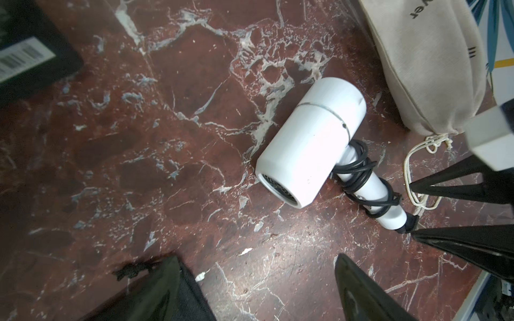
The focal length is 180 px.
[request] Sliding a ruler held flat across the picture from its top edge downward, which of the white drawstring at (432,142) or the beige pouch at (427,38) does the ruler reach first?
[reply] the beige pouch
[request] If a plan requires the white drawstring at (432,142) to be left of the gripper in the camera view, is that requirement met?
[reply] no
